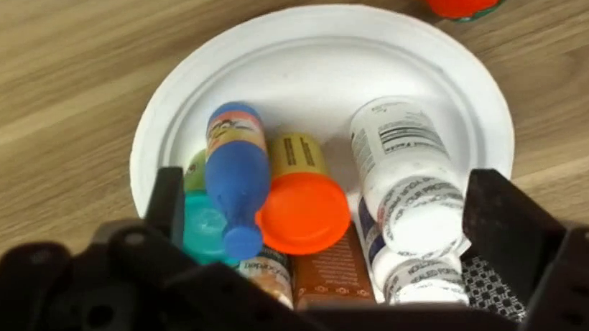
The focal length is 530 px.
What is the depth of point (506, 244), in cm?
13.6
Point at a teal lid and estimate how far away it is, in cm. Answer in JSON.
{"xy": [204, 219], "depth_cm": 27.1}
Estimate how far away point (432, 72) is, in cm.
27.8
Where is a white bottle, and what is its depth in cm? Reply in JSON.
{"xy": [408, 176], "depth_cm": 24.3}
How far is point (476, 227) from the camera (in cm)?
15.3
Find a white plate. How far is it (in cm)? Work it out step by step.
Location: (309, 61)
Opposite edges: (140, 119), (496, 84)
Span in the image = √((496 - 140)² + (119 - 84)²) = 358 px
Physical span ≈ 18.9 cm
Depth = focal length × physical span / span in the image = 530 × 18.9 / 358 = 28.0 cm
